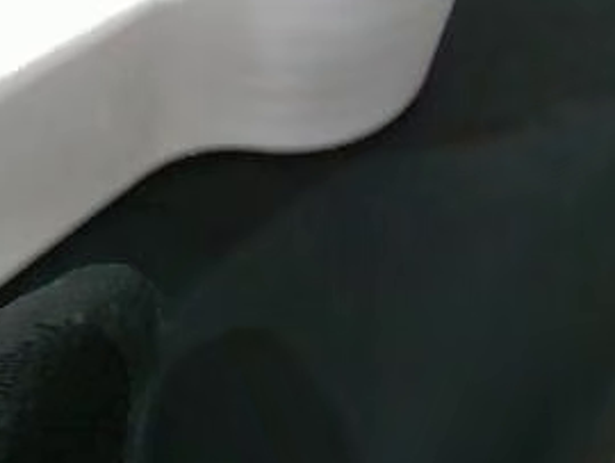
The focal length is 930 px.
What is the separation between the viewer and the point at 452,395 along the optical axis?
153mm

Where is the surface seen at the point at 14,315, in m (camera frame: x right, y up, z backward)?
(-0.025, -0.007, -0.086)

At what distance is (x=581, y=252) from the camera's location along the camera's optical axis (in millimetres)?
175

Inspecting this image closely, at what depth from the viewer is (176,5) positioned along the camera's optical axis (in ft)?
0.446

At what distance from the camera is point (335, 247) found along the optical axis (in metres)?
0.166

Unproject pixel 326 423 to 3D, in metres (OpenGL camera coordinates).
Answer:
(0.003, -0.029, -0.147)

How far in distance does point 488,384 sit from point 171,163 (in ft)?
0.218

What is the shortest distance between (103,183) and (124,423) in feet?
0.234

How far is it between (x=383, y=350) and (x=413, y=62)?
5.3 centimetres

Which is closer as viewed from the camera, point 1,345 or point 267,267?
point 1,345

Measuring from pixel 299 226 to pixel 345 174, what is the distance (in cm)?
1.6

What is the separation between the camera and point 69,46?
0.124 m

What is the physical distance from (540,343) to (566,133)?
2.02 inches

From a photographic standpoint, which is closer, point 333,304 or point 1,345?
point 1,345

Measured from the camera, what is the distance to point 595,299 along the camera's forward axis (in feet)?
0.555

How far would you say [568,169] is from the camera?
186 mm

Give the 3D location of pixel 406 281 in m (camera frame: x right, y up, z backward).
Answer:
(0.017, -0.009, -0.165)

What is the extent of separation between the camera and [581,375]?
160 millimetres

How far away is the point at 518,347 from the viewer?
16.1 cm

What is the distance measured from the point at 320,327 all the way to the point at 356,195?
0.029 metres
